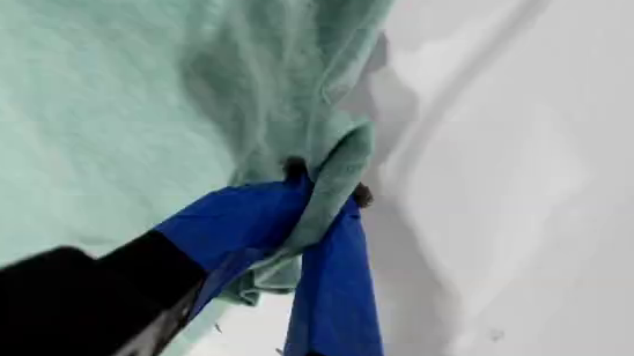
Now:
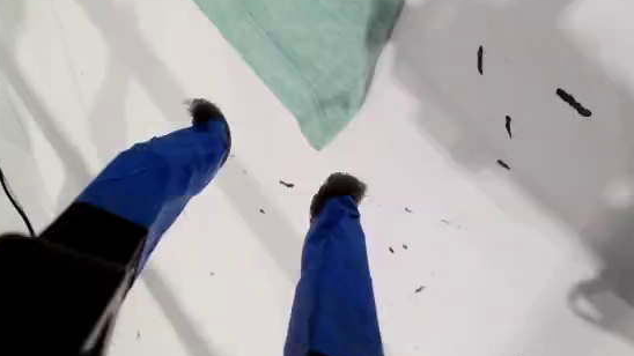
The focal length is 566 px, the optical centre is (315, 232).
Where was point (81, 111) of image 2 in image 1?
out of view
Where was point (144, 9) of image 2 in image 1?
out of view
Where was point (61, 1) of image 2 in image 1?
out of view
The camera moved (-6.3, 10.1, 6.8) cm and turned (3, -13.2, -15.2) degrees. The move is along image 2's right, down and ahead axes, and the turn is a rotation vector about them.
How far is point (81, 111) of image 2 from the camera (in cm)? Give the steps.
In image 1: out of view, so can't triangulate
Depth ≈ 41.6 cm
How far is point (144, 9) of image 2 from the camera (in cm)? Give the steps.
In image 1: out of view, so can't triangulate
Depth ≈ 32.8 cm
